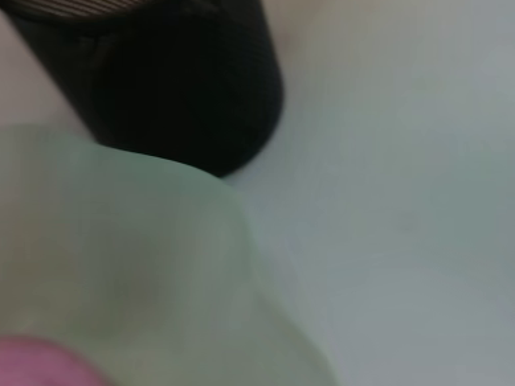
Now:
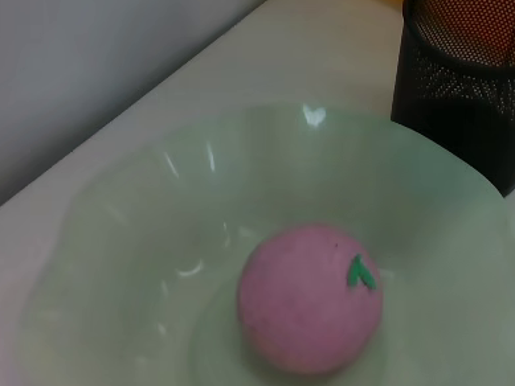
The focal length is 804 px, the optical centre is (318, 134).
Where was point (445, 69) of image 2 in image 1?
[59, 36]
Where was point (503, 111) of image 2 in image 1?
[187, 58]
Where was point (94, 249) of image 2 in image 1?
out of view
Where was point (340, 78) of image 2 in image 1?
[10, 43]
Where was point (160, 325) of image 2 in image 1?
out of view
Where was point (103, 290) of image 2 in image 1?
out of view
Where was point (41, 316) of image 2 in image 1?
out of view
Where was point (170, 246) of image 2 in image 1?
out of view
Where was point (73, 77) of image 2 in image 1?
out of view
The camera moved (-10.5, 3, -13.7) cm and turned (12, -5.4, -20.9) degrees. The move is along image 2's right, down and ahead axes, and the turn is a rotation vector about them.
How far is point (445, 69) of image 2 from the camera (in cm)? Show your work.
Match in image 1: (59, 36)
Lens distortion: small
Without the rotation = (59, 36) rotated by (-12, 5.4, 20.9) degrees = (162, 132)
Disparity in x = 162 - 445 = -283 px
Pixels from centre = 162 - 318 = -156 px
Depth = (focal length * move right - pixels from centre * move ahead) / disparity = (804 * (-10.5) - (-156) * (-13.7)) / (-283) = (-8442 - 2137.2) / (-283) = -10579.2 / (-283) = 37.4 cm
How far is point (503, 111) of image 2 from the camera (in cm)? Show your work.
Match in image 1: (187, 58)
Lens distortion: small
Without the rotation = (187, 58) rotated by (-12, 5.4, 20.9) degrees = (268, 196)
Disparity in x = 268 - 503 = -235 px
Pixels from centre = 268 - 318 = -50 px
Depth = (focal length * move right - pixels from centre * move ahead) / disparity = (804 * (-10.5) - (-50) * (-13.7)) / (-235) = (-8442 - 685) / (-235) = -9127 / (-235) = 38.8 cm
